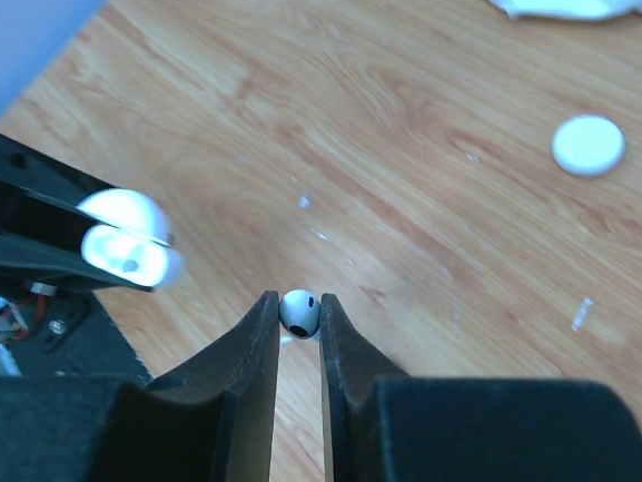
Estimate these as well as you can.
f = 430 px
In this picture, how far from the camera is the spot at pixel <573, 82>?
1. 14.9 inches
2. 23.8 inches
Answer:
1.
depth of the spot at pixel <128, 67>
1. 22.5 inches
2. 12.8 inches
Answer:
1.
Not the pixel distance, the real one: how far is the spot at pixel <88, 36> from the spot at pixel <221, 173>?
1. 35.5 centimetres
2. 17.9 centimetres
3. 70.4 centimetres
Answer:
1.
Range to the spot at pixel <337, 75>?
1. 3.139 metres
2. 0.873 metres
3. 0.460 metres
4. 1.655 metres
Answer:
3.
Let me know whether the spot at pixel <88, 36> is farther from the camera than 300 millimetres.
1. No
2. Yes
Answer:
2.
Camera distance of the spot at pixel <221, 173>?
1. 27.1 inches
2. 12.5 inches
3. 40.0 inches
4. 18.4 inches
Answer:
4.
